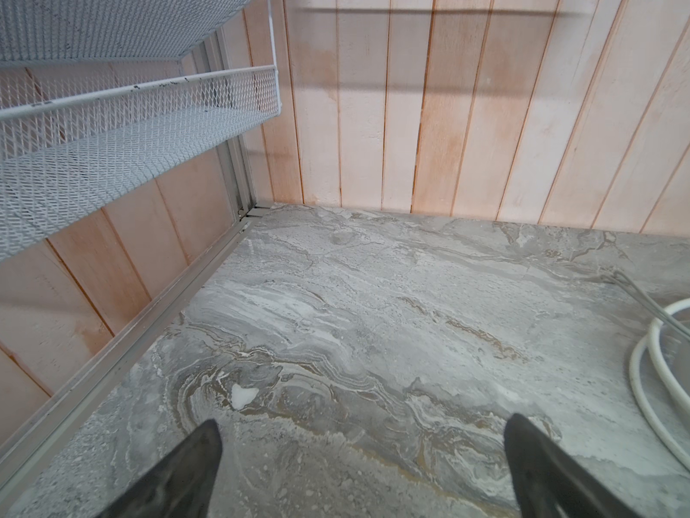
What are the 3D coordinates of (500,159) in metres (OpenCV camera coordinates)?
(0.227, -0.136, 0.414)

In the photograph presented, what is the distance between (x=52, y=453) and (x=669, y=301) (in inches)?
21.17

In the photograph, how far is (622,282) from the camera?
30.4 centimetres

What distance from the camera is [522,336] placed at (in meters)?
0.253

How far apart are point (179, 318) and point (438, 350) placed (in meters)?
0.245

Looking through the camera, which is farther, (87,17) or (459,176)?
(459,176)

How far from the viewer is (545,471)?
0.065 m

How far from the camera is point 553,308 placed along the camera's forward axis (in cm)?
27.7

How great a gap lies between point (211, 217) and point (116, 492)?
1.142ft

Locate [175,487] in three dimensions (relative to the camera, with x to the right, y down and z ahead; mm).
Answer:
(-39, 49, 67)

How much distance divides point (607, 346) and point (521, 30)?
34.4 centimetres

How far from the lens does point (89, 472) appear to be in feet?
0.615

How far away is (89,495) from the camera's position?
7.00 inches

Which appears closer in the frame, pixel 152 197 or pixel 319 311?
pixel 319 311

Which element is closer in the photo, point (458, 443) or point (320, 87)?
point (458, 443)

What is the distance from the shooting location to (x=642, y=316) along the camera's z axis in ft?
0.873

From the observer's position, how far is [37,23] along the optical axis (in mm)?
213

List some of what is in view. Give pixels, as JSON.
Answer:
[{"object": "white mesh rack", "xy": [113, 134]}, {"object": "white cable coil", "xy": [634, 370]}]
